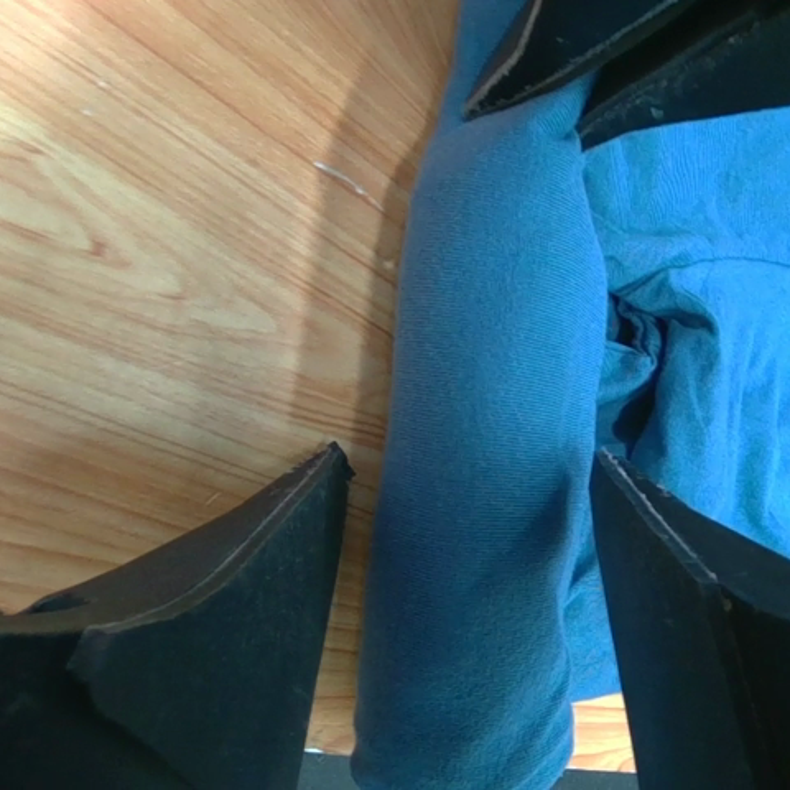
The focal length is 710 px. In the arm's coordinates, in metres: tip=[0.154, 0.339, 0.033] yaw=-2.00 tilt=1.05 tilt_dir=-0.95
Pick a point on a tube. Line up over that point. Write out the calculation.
Tube: at (496, 494)
Spot straight below the gripper: (468, 474)
Offset right in the image ≈ -0.004 m
Offset up in the image ≈ -0.002 m
Image right, in the arm's axes = (cos(yaw), sin(yaw)) = (cos(-2.00), sin(-2.00)) = (-0.416, -0.909)
Image up, in the arm's axes = (-sin(yaw), cos(yaw)) = (0.909, -0.416)
Move = offset right × image right + offset up × image up = -0.004 × (-0.416, -0.909) + (-0.002) × (0.909, -0.416) = (0.000, 0.004) m
Target = tip + move = (0.154, 0.339) + (0.000, 0.004) = (0.154, 0.343) m
Distance to move = √(0.000² + 0.004²) = 0.004 m
Lined up before moving (within 0.02 m)? 0.004 < 0.02, so yes
